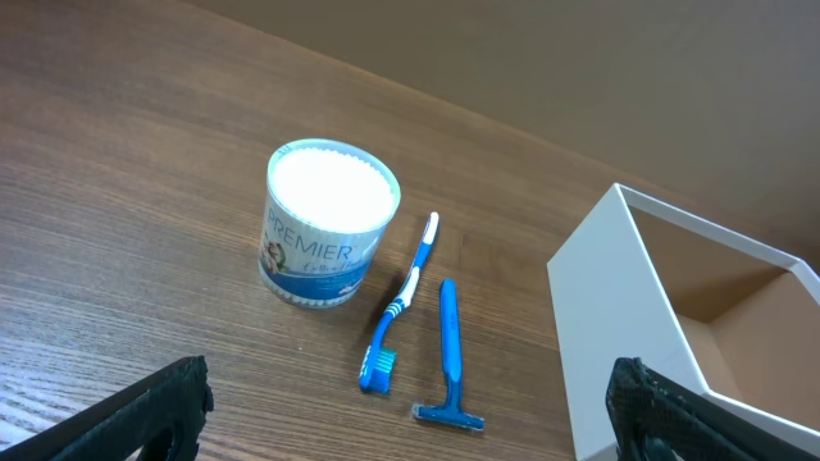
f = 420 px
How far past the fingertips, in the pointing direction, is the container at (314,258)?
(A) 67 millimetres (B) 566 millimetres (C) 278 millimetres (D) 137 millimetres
D
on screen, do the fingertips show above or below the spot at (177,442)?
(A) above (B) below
A
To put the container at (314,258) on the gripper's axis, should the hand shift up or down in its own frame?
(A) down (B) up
A
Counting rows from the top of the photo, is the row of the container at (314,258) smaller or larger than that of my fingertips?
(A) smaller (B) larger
A
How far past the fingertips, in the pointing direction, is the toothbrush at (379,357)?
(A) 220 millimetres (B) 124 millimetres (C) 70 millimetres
B
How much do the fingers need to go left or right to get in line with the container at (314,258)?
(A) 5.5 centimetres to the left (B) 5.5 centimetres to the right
A
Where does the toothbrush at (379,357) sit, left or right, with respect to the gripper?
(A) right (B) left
B
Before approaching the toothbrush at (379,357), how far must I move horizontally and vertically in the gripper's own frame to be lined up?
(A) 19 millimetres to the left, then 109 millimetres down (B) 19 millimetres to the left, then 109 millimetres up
A
